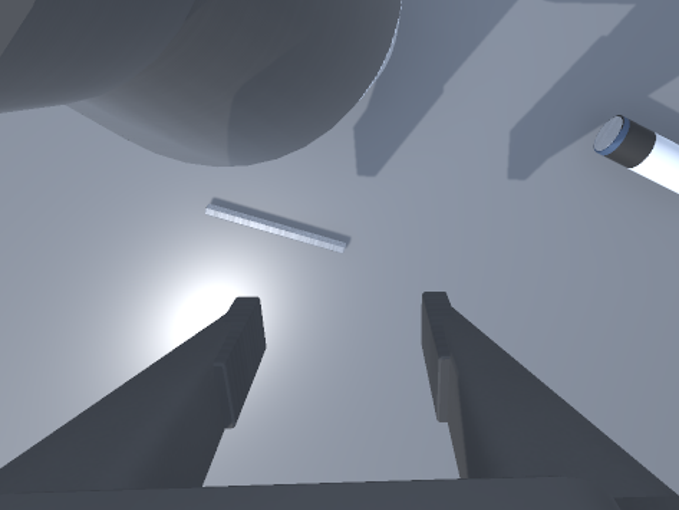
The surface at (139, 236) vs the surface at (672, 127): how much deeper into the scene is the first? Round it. 4cm.
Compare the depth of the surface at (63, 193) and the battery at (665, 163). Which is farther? The surface at (63, 193).
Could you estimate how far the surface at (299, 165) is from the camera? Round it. 17cm.
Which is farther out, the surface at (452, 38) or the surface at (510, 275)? The surface at (510, 275).
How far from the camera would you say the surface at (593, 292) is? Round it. 18cm.
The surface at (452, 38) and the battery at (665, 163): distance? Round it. 9cm.
